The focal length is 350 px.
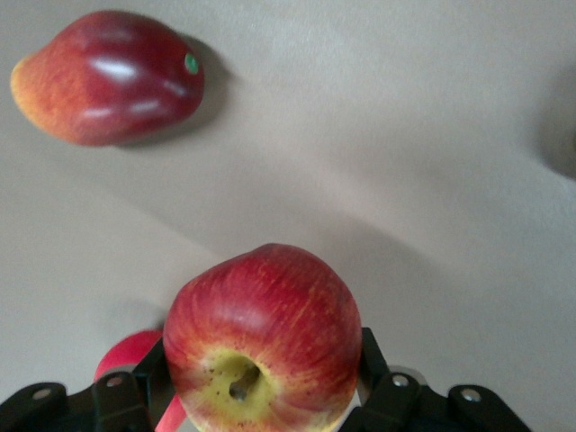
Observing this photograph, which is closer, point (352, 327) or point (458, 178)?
point (352, 327)

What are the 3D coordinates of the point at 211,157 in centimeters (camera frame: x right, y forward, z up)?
(-5.3, 23.2, 4.1)

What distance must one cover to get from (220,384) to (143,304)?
197 millimetres

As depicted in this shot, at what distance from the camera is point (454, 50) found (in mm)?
178

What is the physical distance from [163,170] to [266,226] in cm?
8.4

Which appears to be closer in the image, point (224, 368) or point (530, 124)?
point (224, 368)

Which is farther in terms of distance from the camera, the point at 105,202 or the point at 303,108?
the point at 105,202

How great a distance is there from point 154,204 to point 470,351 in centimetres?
24.0

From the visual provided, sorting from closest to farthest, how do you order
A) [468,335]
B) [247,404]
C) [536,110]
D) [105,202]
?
[247,404]
[536,110]
[468,335]
[105,202]

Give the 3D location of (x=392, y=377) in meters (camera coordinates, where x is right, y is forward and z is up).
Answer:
(0.033, 0.113, -0.051)

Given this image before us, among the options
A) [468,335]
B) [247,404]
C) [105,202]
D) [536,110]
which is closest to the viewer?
[247,404]

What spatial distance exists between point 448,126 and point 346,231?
0.278 feet

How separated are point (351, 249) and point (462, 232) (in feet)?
0.22

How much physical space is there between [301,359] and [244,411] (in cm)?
3.0

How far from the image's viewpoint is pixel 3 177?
286 mm

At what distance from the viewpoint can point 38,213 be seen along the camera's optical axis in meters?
0.29

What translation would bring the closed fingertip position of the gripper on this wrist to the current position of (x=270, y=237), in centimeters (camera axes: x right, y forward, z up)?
(-0.4, 7.5, 5.0)

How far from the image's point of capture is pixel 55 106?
0.19 metres

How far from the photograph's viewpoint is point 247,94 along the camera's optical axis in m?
0.21

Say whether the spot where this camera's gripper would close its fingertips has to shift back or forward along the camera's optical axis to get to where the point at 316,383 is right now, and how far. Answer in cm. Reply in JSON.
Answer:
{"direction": "back", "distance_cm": 5.5}

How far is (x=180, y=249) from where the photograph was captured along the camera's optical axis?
0.26m

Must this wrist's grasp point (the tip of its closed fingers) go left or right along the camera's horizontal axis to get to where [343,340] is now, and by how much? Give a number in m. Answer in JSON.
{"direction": "right", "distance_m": 0.028}

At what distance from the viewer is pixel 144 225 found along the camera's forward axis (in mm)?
264

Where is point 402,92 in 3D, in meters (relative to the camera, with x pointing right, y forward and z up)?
(0.061, 0.190, 0.070)

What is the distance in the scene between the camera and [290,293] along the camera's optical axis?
111mm

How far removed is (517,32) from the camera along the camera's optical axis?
0.17 m

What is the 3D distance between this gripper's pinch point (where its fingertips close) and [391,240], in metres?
0.10
